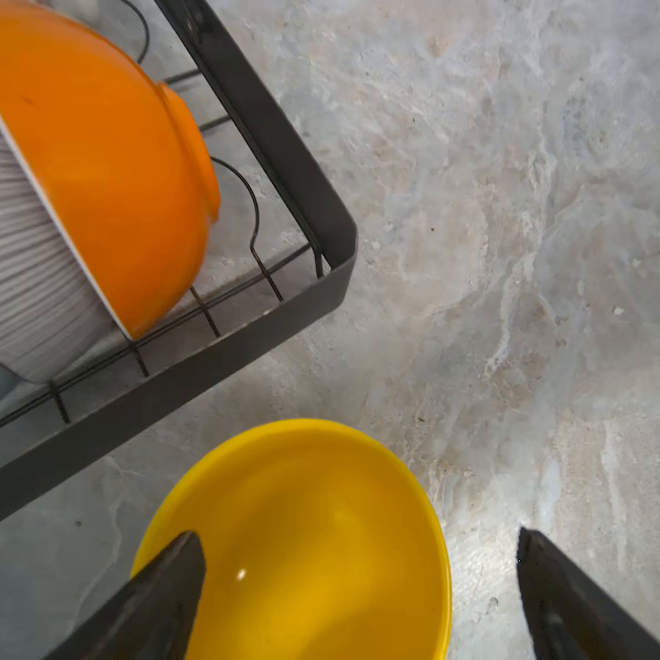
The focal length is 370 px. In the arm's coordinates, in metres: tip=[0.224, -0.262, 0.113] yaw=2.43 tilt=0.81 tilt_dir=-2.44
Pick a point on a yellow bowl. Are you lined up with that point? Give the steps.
Yellow bowl: at (310, 514)
Going straight down, the gripper lands at: (336, 513)
Error right in the picture: about -0.011 m
Error up in the picture: about -0.001 m
Picture right, in the arm's axes = (cos(yaw), sin(yaw)) = (cos(2.43), sin(2.43)) = (-0.757, 0.653)
Picture up, in the arm's axes = (-sin(yaw), cos(yaw)) = (-0.653, -0.757)
Move = error right * picture right + error up * picture up = -0.011 * (-0.757, 0.653) + (-0.001) * (-0.653, -0.757) = (0.009, -0.006) m
Target = tip + move = (0.224, -0.262) + (0.009, -0.006) = (0.233, -0.268) m
Length of the move = sqrt(0.009^2 + (-0.006)^2) = 0.011 m
Lined up (within 0.02 m)? 0.011 < 0.02, so yes
